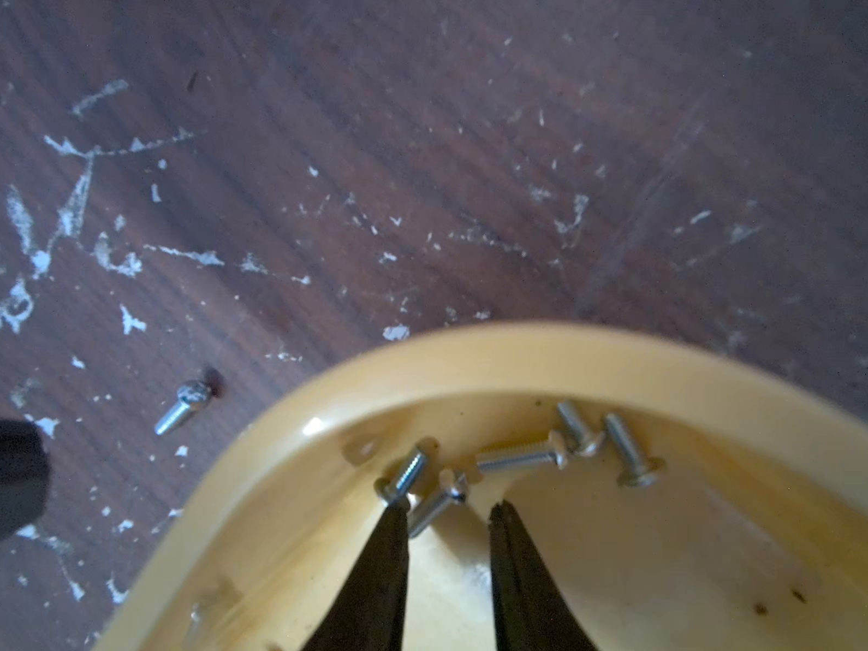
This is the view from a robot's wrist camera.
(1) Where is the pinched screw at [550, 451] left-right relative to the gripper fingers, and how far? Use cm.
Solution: 2.7 cm to the right
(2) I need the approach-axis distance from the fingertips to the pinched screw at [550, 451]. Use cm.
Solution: roughly 0.7 cm
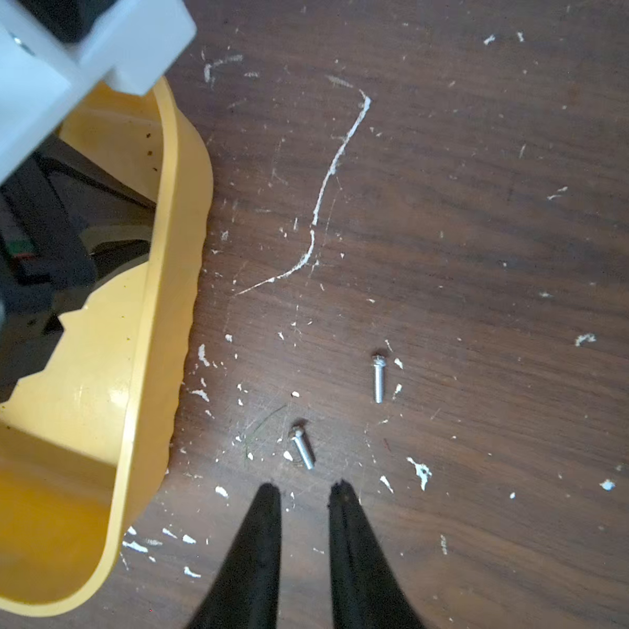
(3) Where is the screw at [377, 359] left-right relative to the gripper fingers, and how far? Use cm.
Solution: 4.2 cm to the right
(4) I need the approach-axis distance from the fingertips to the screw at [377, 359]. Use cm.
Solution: roughly 9.8 cm
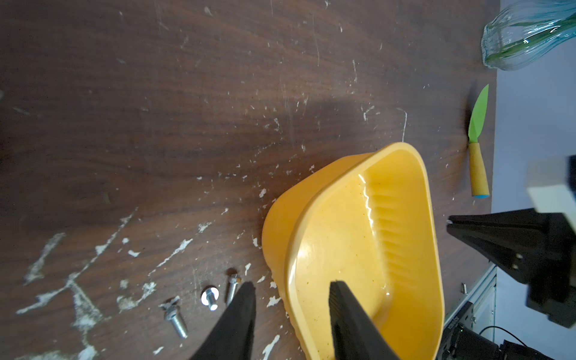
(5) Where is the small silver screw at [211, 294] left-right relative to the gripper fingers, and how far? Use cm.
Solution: 5.9 cm to the left
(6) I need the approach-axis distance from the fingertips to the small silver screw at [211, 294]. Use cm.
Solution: roughly 3.5 cm
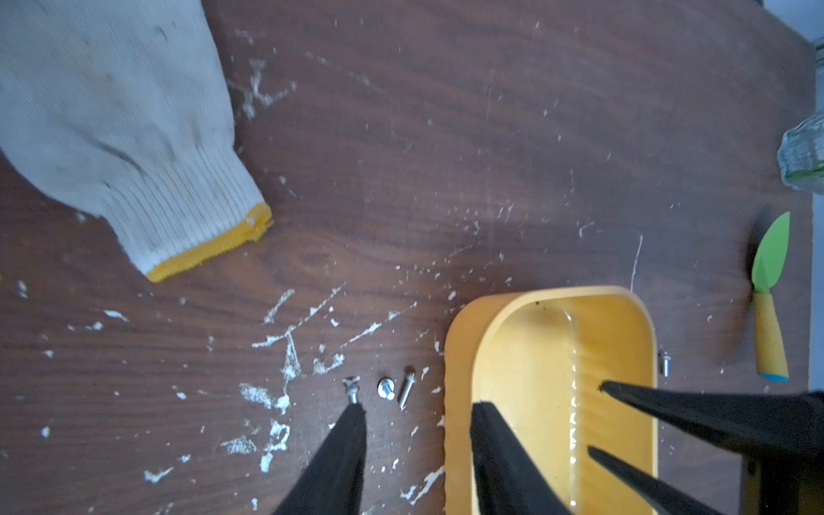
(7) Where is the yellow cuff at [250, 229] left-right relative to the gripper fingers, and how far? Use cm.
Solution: 9.9 cm to the left
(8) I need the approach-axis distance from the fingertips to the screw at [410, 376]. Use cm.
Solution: roughly 9.1 cm
